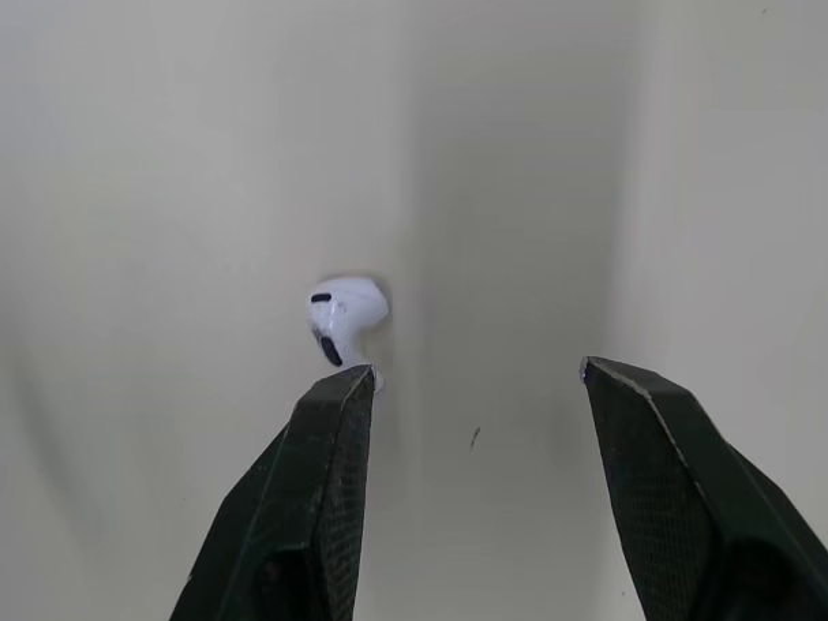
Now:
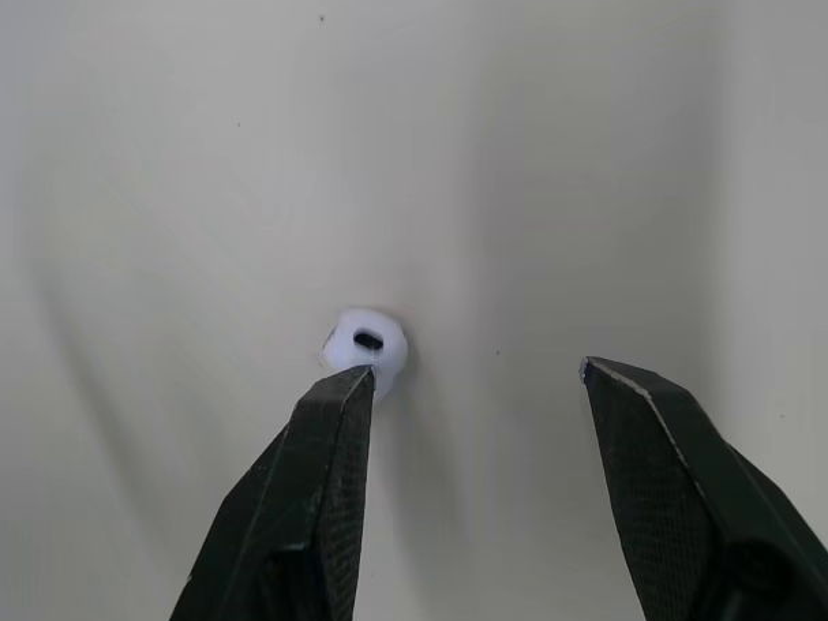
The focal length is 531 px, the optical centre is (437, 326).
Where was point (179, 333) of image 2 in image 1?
out of view
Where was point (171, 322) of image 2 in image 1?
out of view
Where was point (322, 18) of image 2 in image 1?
out of view
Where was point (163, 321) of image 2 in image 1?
out of view
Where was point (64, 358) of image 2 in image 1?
out of view
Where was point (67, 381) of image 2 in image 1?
out of view
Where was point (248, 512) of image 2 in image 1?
on the gripper
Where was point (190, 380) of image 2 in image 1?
out of view
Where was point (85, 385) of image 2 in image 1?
out of view
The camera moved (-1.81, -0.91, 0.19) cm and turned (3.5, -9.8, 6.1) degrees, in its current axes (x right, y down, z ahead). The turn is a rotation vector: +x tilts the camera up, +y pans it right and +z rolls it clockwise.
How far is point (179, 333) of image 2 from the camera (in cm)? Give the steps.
Match in image 1: out of view, so can't triangulate
Estimated depth ≈ 12.7 cm
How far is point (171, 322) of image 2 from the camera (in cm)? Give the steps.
Match in image 1: out of view, so can't triangulate
Estimated depth ≈ 12.7 cm
